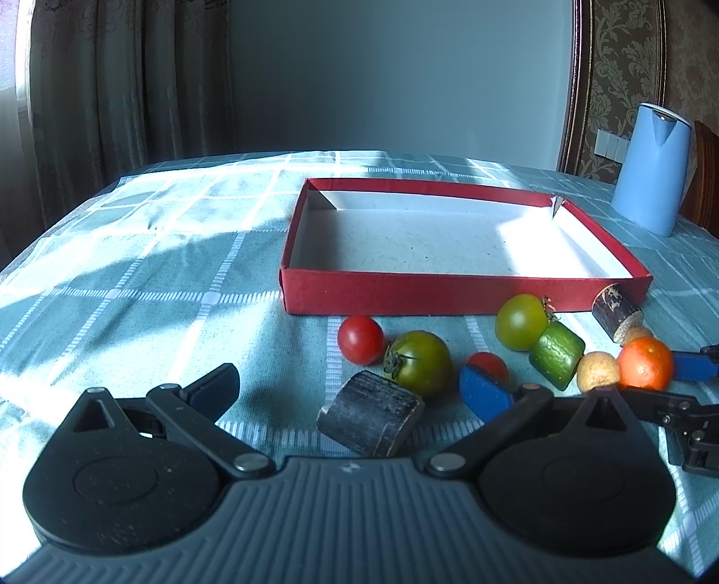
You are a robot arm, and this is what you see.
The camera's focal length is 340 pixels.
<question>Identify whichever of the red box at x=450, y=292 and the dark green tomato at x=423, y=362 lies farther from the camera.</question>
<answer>the red box</answer>
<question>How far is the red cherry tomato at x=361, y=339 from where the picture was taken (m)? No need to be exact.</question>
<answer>0.17 metres</answer>
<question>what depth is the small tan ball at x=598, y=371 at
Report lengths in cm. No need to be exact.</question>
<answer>15 centimetres</answer>
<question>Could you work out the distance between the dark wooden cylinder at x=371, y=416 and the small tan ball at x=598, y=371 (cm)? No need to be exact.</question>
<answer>13 centimetres</answer>
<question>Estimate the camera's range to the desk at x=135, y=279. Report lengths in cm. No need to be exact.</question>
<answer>24 centimetres</answer>
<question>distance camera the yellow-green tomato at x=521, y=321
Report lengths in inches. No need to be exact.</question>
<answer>7 inches</answer>
